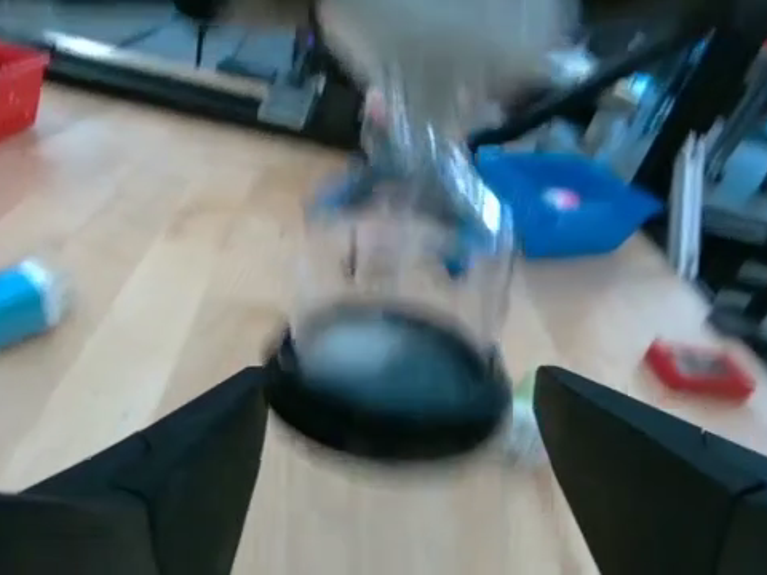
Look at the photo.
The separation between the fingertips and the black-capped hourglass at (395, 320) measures 1.3 in.
